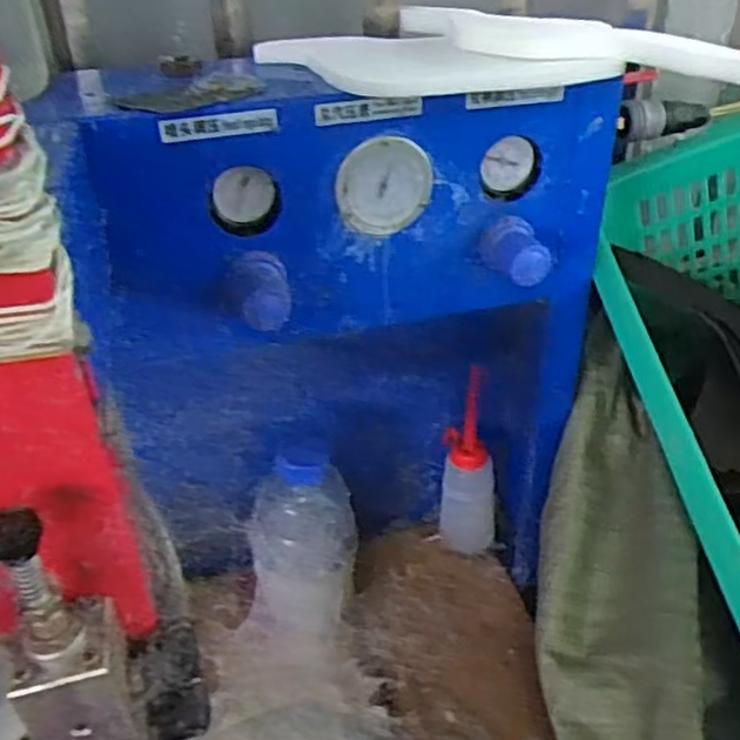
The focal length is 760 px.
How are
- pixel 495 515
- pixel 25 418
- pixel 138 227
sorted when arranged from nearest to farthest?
pixel 25 418, pixel 138 227, pixel 495 515

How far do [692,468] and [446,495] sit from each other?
0.304 m

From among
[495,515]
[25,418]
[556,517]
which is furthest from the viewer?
[495,515]

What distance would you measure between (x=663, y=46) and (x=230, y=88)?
0.238 metres

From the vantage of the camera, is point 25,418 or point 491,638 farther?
point 491,638

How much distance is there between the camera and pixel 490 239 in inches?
18.91

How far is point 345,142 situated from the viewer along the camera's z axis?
16.79 inches

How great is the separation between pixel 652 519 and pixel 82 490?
403mm

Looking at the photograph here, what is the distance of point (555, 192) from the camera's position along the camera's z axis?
0.478 m

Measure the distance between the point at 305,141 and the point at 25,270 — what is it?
9.09 inches

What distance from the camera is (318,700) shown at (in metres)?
0.606

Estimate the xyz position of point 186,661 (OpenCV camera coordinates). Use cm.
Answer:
(-7.4, 11.8, 30.6)

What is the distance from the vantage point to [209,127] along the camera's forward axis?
0.405 meters

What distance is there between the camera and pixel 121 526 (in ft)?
0.936

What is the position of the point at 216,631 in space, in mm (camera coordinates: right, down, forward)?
(-131, 223, 649)

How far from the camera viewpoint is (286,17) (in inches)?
23.16

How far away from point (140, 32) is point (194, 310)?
0.807 feet

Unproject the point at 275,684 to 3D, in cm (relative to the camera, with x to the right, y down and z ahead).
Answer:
(-7.7, 25.6, 61.9)

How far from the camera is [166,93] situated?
16.20 inches

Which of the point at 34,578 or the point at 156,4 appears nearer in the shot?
the point at 34,578

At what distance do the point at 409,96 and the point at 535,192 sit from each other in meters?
0.106

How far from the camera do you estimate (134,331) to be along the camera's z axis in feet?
1.513
